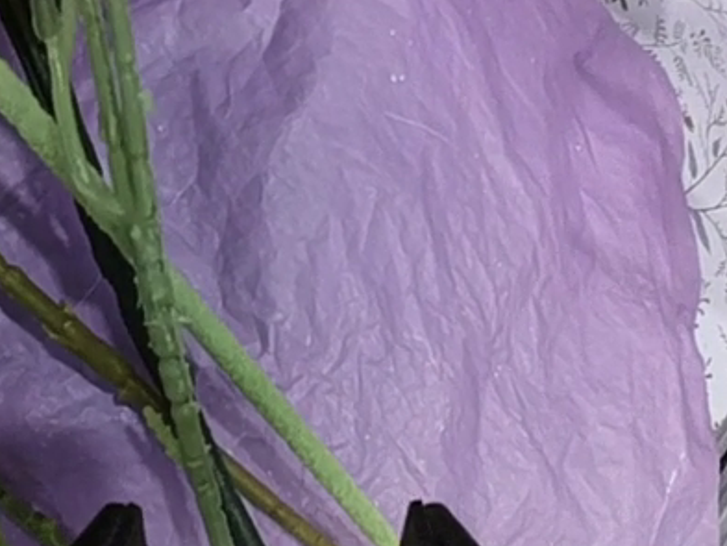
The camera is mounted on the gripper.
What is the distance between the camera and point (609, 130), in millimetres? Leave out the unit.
269
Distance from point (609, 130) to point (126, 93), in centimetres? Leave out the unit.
23.1
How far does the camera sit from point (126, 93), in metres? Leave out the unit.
0.099
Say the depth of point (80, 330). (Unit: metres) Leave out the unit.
0.128
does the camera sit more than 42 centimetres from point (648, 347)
No.
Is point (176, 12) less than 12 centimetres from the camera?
No.
